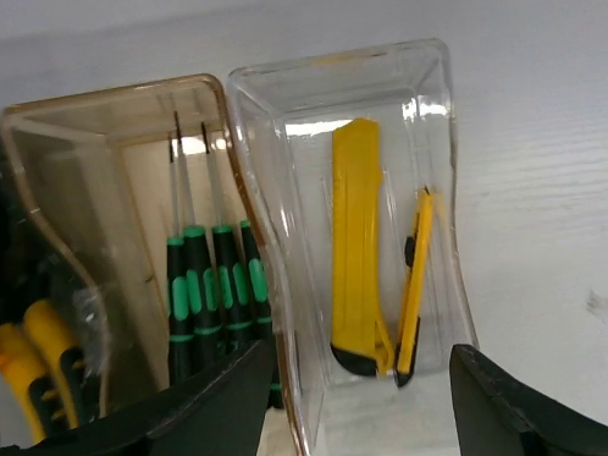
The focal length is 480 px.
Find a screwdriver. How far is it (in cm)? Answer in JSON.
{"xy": [233, 290], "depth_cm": 23.1}
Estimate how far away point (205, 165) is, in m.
0.230
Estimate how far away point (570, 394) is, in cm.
26.9
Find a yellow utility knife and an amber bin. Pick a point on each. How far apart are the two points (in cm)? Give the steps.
Yellow utility knife: at (361, 345), depth ≈ 24.2 cm
Amber bin: at (87, 153), depth ≈ 21.1 cm
Difference in the image plane ≈ 15.1 cm
Depth difference = 24.2 − 21.1 = 3.1 cm
Distance = √(difference in the image plane² + depth difference²) = √(15.1² + 3.1²) = 15.4 cm
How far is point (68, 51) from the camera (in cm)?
21.7
